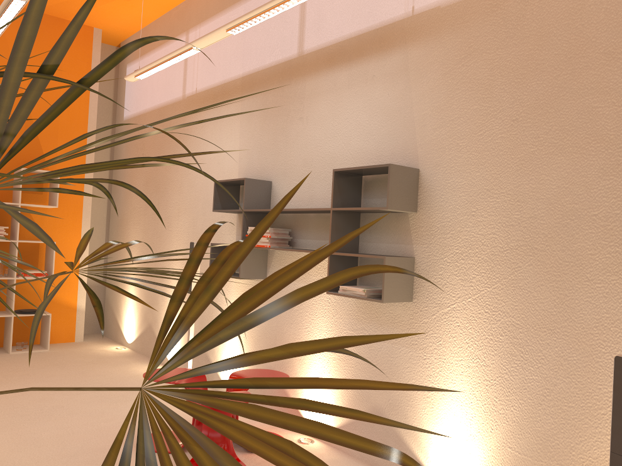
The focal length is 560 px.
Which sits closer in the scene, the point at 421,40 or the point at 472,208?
the point at 472,208

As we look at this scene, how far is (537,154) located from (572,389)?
112 cm

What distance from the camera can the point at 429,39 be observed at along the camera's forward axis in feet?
10.8

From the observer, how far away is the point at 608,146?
2.48 meters

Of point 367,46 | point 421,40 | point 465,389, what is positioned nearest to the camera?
point 465,389

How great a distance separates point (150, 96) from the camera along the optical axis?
21.2 feet

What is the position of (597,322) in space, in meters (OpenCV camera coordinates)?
(1.27, 0.40, 2.48)

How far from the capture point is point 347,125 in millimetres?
3815

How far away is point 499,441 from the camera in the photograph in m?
2.82

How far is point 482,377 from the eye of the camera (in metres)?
2.91

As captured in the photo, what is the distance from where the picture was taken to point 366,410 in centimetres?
354

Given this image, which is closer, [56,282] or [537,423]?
[537,423]

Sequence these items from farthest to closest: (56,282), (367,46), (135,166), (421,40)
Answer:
(56,282) → (367,46) → (421,40) → (135,166)

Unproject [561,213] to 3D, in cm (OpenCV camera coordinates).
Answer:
(118, -9, 263)

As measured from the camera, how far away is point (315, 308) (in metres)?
3.98

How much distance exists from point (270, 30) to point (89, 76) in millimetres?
3878

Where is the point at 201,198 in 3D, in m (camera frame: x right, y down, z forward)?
(-1.06, -0.33, 5.38)

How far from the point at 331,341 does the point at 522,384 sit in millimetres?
2012

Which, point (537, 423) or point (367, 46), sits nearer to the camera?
point (537, 423)

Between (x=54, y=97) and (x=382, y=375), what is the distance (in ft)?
17.2

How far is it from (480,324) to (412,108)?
1.34 metres

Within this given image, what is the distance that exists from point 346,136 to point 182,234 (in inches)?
98.1

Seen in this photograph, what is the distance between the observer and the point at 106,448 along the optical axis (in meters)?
3.54
